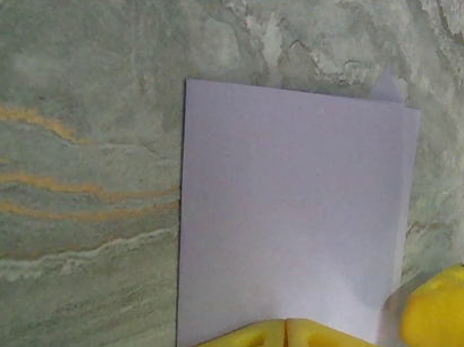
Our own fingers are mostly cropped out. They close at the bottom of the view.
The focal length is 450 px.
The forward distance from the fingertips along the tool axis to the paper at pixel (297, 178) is 0.02 meters.
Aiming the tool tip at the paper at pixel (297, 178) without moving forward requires 0.00 meters right and 0.03 meters up.
